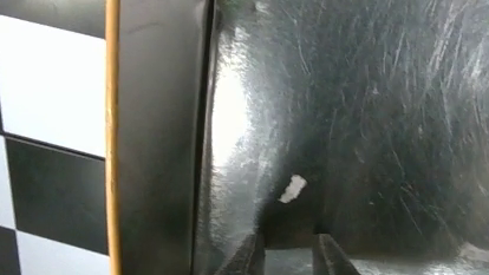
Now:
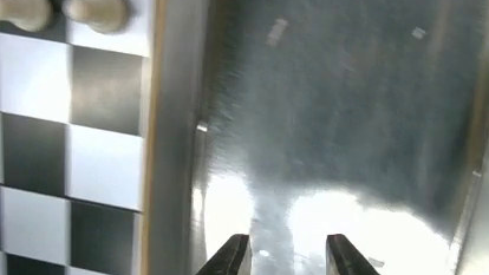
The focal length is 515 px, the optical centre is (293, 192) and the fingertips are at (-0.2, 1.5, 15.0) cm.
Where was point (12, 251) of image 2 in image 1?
out of view
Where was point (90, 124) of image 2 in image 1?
[25, 15]
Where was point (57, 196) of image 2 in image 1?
out of view
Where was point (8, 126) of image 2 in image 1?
out of view
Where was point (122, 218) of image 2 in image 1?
[84, 167]
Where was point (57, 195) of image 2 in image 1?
out of view
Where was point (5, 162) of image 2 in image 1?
out of view
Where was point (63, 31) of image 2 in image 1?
out of view
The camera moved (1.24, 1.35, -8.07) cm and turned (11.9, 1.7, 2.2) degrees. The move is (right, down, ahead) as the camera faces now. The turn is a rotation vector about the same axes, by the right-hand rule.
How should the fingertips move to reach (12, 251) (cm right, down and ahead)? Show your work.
Match in image 1: out of view, so can't triangulate
Depth by eye ≈ 23.0 cm
Right of the camera ≈ -12.7 cm
Down from the camera ≈ 2.7 cm
Offset = (right, down, depth) - fingertips = (-12.7, 2.7, 23.0) - (-0.2, 1.5, 15.0) = (-12.5, 1.2, 8.0) cm
Would the fingertips close on that exact spot? no
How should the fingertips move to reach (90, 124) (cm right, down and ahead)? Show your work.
Match in image 1: (25, 15)
Lens distortion: small
Without the rotation = (25, 15) rotated by (-11.9, -1.7, -2.2) degrees = (14, 137)
Disparity in x = 14 - 90 = -76 px
Pixels from centre = 14 - 293 = -279 px
Depth = (focal length · move right - pixels from centre · move ahead) / disparity = (515 · 1.24 - (-279) · (-8.07)) / (-76) = (638.6 - 2251.53) / (-76) = -1612.93 / (-76) = 21.2 cm
Right of the camera = (x - centre x) · depth / focal length = (90 - 293) · 21.2 / 515 = -8.4 cm
Down from the camera = (y - centre y) · depth / focal length = (124 - 192) · 21.2 / 515 = -2.8 cm
Offset = (right, down, depth) - fingertips = (-8.4, -2.8, 21.2) - (-0.2, 1.5, 15.0) = (-8.2, -4.3, 6.2) cm
Would the fingertips close on that exact spot? no
